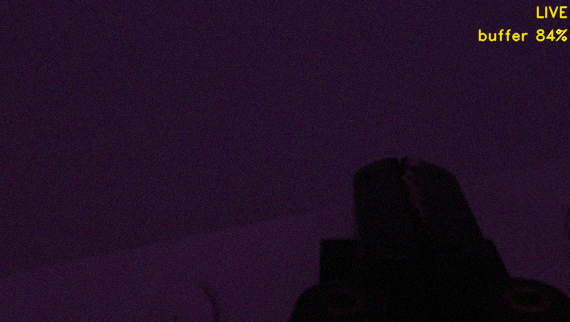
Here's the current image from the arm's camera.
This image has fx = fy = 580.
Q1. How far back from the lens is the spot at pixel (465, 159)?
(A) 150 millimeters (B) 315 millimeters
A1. A

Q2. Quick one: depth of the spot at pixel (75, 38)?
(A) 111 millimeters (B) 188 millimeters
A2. B

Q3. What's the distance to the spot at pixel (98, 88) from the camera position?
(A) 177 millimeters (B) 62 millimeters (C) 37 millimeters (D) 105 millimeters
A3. A

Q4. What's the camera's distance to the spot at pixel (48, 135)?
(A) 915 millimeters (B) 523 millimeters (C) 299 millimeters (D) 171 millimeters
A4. D

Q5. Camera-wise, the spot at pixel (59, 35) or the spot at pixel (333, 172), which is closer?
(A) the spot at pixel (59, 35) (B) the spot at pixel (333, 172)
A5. B

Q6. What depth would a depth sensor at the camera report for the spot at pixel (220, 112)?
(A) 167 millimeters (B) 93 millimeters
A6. A

